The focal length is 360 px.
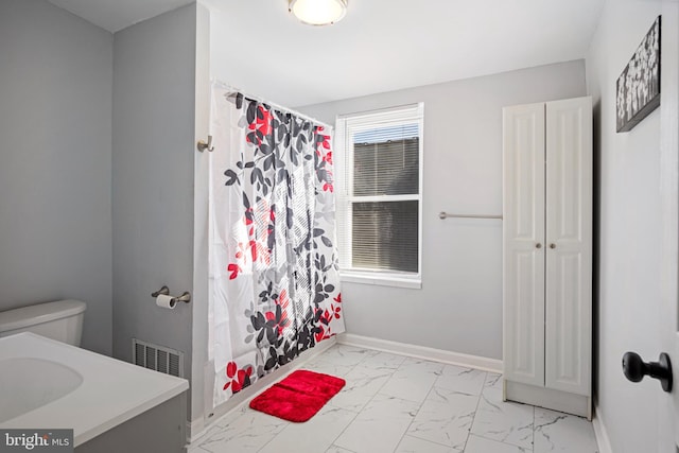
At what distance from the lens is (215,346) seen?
210 centimetres

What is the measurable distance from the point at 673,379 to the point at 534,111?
197cm

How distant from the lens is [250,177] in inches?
92.5

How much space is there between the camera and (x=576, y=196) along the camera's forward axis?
6.98 ft

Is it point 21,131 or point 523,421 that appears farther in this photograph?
point 523,421

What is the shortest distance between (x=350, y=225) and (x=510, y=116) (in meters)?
1.69

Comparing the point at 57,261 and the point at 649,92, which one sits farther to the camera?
the point at 57,261

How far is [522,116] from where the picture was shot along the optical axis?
89.7 inches

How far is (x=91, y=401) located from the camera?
0.90 meters

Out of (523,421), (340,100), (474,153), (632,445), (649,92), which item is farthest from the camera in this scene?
(340,100)

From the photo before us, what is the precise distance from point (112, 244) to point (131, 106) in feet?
2.75

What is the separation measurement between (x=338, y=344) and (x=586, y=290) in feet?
6.83

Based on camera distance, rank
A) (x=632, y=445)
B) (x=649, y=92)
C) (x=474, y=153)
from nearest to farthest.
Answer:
1. (x=649, y=92)
2. (x=632, y=445)
3. (x=474, y=153)

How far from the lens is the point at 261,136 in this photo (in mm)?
2428

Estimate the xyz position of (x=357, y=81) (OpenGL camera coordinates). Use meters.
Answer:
(0.14, 1.18, -2.93)

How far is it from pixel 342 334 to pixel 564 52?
2.84m

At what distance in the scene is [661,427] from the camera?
722 millimetres

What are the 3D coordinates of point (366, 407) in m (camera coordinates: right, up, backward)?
(0.17, -1.15, -2.28)

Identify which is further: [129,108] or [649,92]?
[129,108]

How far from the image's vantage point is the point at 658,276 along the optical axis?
114 centimetres

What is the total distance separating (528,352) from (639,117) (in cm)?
155

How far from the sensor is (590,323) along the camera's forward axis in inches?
82.5

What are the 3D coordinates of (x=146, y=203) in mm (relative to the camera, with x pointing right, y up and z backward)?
(-1101, 133, -2053)
